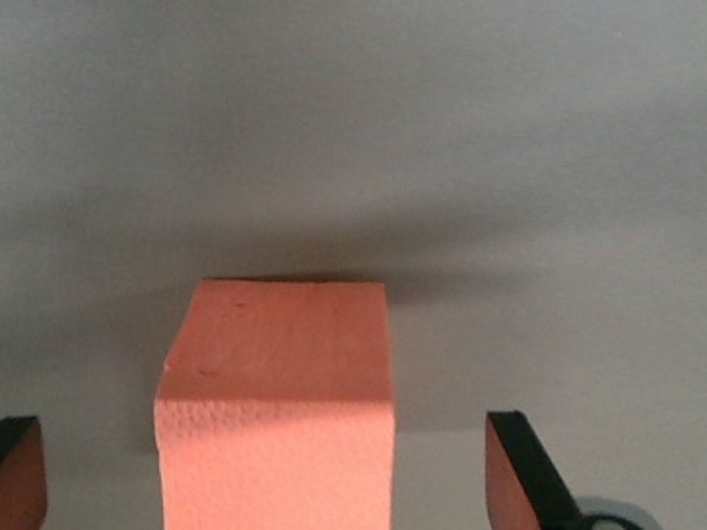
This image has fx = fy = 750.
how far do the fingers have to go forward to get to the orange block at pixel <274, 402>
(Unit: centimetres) Around 1.5 cm to go.
